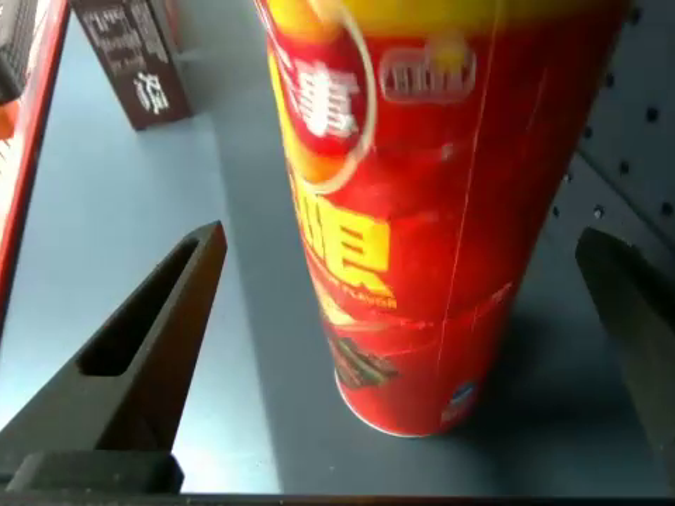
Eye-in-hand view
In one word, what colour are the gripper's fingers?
Black
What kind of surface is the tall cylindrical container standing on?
It stands on a smooth grey shelf.
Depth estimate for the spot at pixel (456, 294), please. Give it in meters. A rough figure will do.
0.10 metres.
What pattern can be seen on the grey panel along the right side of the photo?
Small round holes
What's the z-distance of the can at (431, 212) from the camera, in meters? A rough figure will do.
0.08 metres.
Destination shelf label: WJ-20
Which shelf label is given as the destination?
WJ-20
